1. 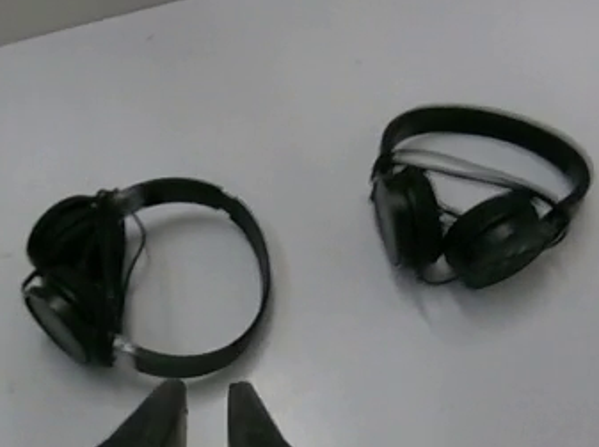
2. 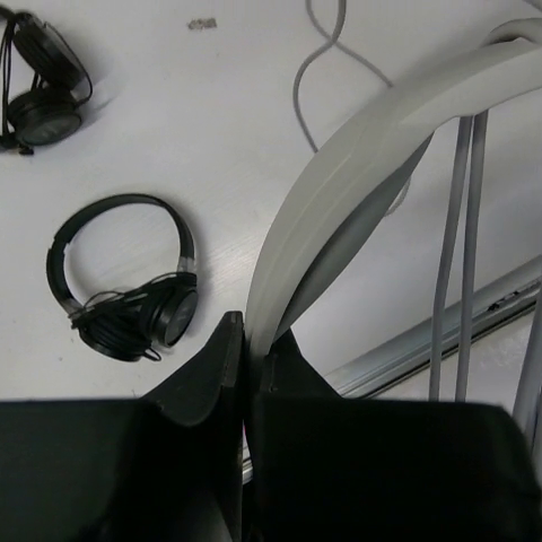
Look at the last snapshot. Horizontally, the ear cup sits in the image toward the left.
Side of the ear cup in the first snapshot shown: right.
